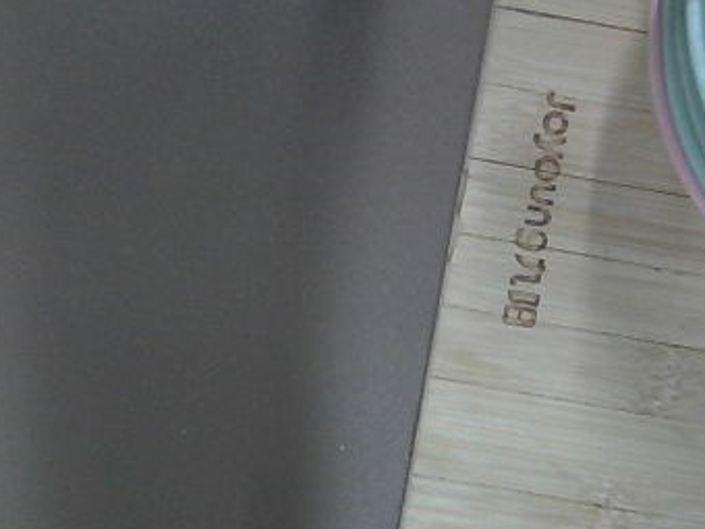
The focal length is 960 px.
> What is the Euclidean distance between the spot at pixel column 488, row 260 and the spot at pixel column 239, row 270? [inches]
3.2 in.
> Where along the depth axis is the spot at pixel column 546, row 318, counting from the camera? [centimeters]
28.7 cm.
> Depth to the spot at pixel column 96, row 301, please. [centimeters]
31.5 cm.
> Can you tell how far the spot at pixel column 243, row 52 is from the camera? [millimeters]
301 mm.
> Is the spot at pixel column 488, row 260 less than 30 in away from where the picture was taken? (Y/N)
Y.
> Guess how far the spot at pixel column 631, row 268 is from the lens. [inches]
11.1 in.
